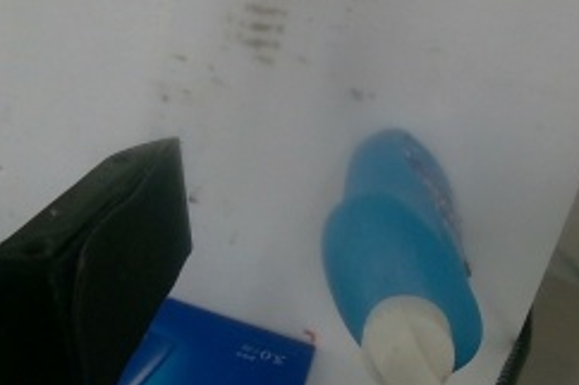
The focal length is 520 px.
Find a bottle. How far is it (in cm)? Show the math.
Position in the image: (393, 264)
Opposite edges: (331, 288), (462, 257)
Span in pixels = sqrt((462 - 331)^2 + (288 - 257)^2) = 135 px
Real span: about 5.6 cm
Distance from the camera = focal length * real span / span in pixels = 520 * 5.6 / 135 = 21.6 cm
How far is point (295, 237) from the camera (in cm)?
38.0
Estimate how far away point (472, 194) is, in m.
0.36
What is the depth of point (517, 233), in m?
0.36
